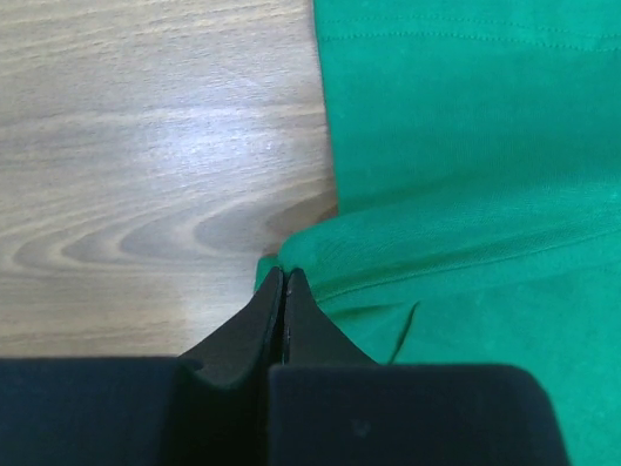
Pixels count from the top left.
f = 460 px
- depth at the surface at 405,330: 221 mm.
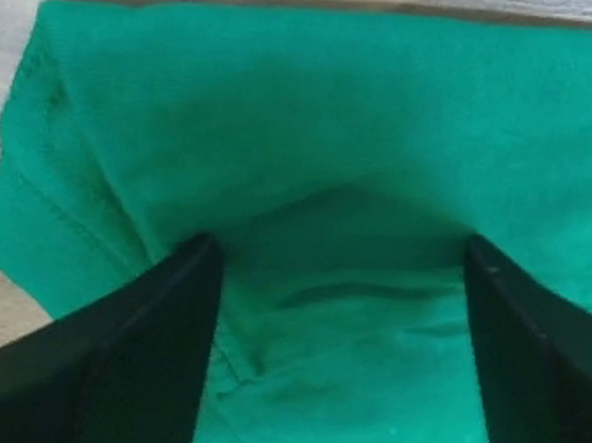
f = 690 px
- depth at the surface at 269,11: 131 mm.
